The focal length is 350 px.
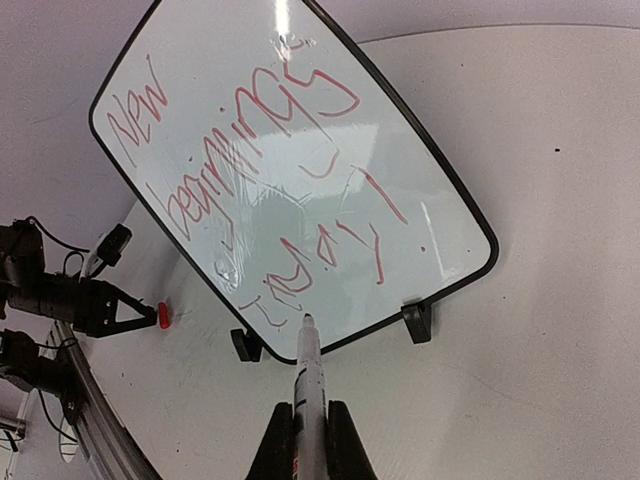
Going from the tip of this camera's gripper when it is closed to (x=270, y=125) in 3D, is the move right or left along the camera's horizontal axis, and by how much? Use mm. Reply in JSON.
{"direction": "left", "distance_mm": 29}

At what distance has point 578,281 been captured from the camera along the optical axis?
201 mm

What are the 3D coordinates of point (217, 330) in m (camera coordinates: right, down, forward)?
(-0.108, 0.102, 0.374)

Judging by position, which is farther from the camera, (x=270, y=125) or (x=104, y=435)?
(x=104, y=435)

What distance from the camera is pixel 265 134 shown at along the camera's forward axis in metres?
0.216

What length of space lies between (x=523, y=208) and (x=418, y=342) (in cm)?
14.3

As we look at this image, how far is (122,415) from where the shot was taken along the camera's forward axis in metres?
0.391

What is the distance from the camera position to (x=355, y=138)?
20.1 centimetres

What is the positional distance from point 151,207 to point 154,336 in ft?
0.794

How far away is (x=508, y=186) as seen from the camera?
27.0 cm

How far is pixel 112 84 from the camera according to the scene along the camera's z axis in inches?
9.22

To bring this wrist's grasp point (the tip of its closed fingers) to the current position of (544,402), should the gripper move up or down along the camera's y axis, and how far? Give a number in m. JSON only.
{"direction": "down", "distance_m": 0.057}

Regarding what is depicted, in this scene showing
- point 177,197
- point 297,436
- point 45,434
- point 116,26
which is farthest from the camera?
point 116,26

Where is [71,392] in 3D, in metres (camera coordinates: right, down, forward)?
(-0.418, 0.262, 0.456)

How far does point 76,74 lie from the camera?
1.861 feet

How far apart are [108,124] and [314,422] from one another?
28.8cm

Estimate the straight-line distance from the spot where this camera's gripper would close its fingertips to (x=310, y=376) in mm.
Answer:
14

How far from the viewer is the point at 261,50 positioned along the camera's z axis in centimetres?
19.2

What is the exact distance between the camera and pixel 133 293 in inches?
20.52

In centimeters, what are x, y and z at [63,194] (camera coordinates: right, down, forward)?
(-53.4, -10.0, 60.2)

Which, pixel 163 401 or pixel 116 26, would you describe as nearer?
pixel 163 401

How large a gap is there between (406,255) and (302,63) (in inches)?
5.48

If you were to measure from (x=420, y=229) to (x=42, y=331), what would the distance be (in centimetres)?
82.9

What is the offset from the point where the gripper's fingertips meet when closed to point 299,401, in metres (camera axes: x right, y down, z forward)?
(-0.006, -0.004, 0.001)

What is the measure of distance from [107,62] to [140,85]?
1.911 ft

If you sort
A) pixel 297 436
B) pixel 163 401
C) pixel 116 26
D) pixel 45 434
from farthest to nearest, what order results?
pixel 116 26, pixel 45 434, pixel 163 401, pixel 297 436

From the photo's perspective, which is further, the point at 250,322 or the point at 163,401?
the point at 163,401
